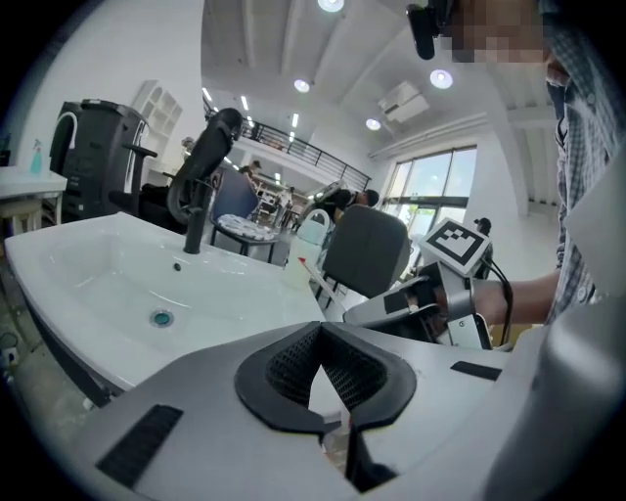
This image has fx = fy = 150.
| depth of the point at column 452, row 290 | 10.8 centimetres |
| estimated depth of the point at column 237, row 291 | 28.4 centimetres |
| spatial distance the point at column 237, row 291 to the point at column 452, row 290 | 34.9 centimetres |
